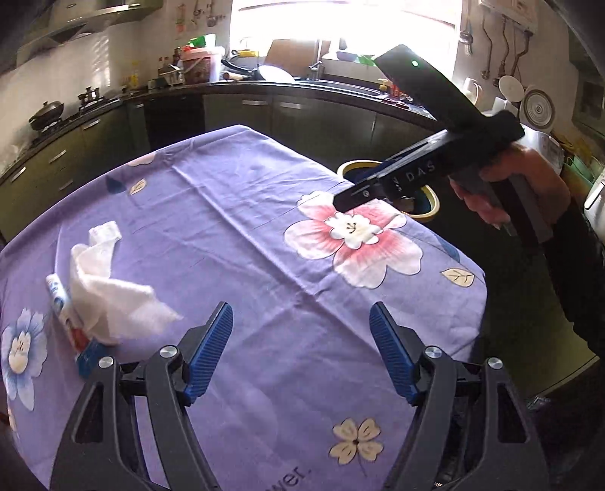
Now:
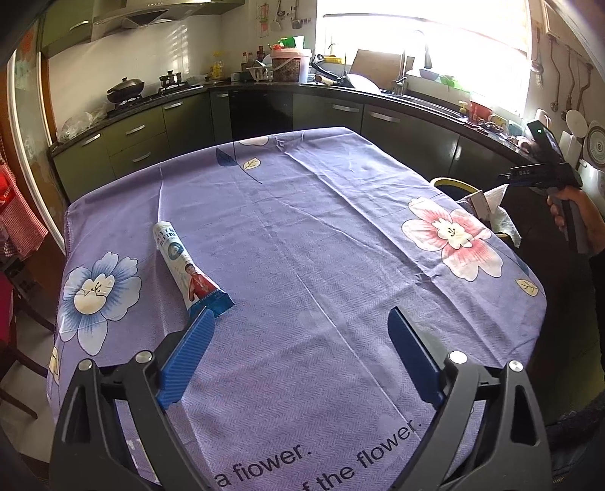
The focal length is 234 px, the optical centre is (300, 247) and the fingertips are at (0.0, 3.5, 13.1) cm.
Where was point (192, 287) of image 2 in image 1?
[73, 342]
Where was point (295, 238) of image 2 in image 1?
[162, 271]
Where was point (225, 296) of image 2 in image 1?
[98, 347]
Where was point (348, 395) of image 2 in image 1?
[220, 443]
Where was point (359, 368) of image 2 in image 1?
[227, 415]
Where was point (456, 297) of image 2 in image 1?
[351, 315]
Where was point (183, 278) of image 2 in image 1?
[68, 333]
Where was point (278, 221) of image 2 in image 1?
[149, 254]
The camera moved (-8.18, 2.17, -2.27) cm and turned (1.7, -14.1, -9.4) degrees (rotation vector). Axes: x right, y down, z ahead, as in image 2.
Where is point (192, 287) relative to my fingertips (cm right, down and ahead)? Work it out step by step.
Same point in image 1: (73, 342)
Lens distortion: too large to triangulate
Estimated depth ≈ 18.0 cm
Right of the camera ≈ -9.1 cm
Down from the camera ≈ 3.4 cm
From the fingertips = (right, down, depth) − fingertips = (-9.1, 3.4, 18.0) − (0.0, 3.5, 13.1) = (-9.1, -0.1, 4.9) cm
Between the fingers? no
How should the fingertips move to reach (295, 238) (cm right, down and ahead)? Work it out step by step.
Same point in image 1: (162, 271)
Lens distortion: too large to triangulate
Estimated depth ≈ 25.4 cm
Right of the camera = (x − centre x) × depth ÷ focal length = (295 − 300) × 25.4 ÷ 234 = -0.5 cm
Down from the camera = (y − centre y) × depth ÷ focal length = (238 − 247) × 25.4 ÷ 234 = -1.0 cm
From the fingertips = (right, down, depth) − fingertips = (-0.5, -1.0, 25.4) − (0.0, 3.5, 13.1) = (-0.5, -4.5, 12.3) cm
Between the fingers? no
